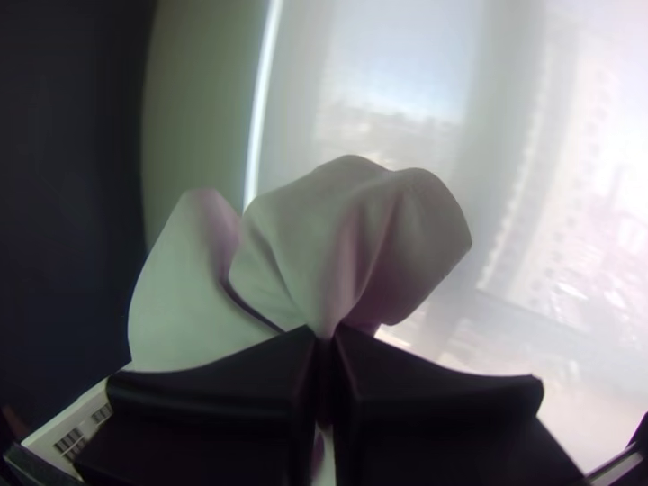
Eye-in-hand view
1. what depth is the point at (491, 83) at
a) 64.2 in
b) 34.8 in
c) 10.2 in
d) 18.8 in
d
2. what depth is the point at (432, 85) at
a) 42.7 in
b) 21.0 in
b
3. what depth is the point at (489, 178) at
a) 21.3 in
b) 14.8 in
a
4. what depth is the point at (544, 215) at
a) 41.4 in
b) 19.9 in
b
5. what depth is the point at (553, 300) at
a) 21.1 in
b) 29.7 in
a
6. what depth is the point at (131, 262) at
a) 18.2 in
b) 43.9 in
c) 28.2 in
b
